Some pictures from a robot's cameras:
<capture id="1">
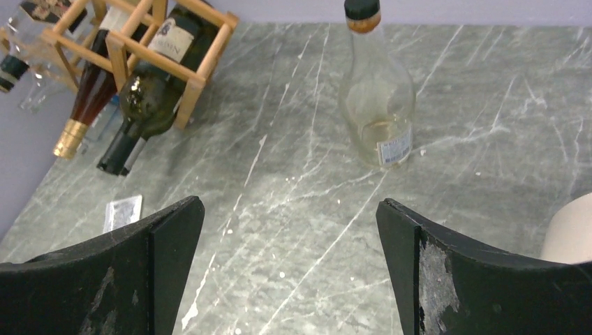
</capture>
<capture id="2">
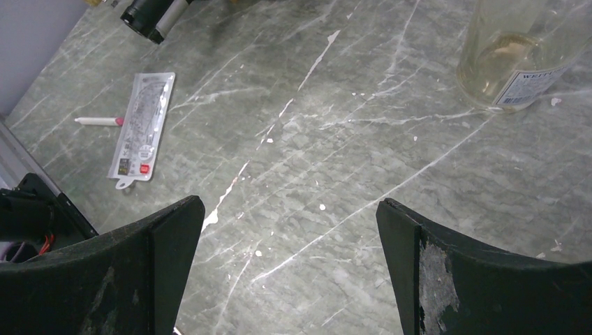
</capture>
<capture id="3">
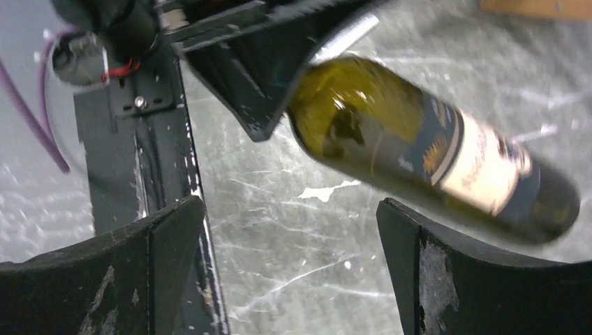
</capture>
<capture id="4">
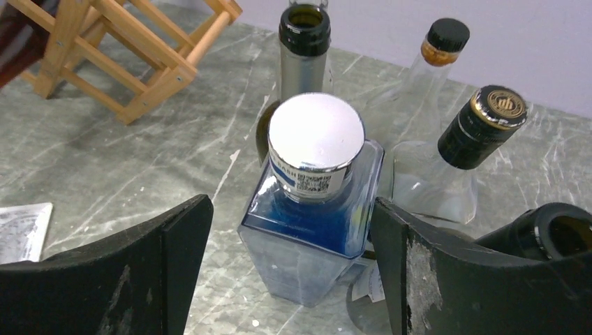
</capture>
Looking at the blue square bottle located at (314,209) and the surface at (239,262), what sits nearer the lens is the blue square bottle located at (314,209).
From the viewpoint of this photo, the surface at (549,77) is 48.7 cm away.
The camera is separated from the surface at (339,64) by 55.4 cm.
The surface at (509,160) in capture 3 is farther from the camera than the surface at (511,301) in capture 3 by 13.8 cm.
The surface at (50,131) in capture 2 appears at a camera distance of 53.4 cm.
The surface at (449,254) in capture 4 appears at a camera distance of 7.3 cm.
